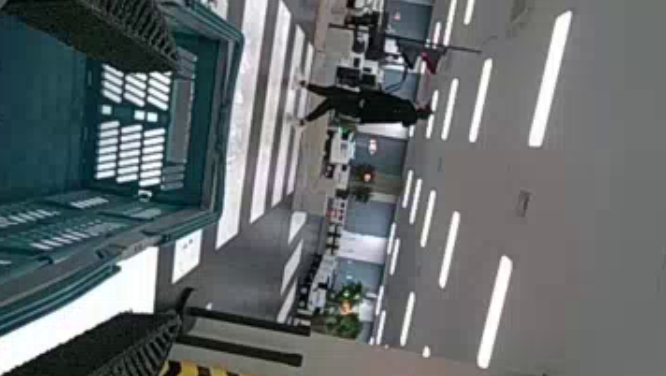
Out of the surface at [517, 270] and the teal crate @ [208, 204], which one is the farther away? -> the surface at [517, 270]
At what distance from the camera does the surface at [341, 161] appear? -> 953 cm
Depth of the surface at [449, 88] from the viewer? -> 875 cm
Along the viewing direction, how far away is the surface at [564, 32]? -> 378 cm
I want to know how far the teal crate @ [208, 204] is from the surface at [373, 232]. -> 1212 cm
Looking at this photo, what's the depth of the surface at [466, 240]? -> 579 cm
